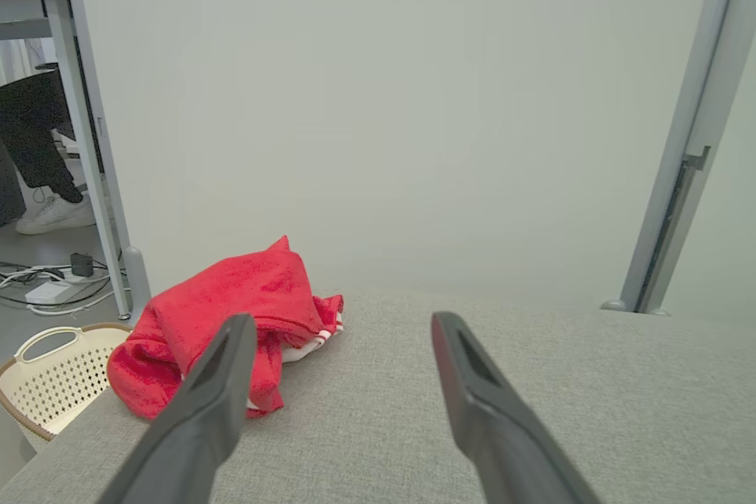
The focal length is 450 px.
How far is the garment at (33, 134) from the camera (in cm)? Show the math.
Real size ≈ 40.7 cm
Opposite edges: (21, 79), (45, 185)
Apparent size = √((45 - 21)² + (185 - 79)²) = 109 px
Depth = focal length · real size / apparent size = 450 · 40.7 / 109 = 168.0 cm
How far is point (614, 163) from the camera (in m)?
0.669
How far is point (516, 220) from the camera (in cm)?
74.1
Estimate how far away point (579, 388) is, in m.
0.330
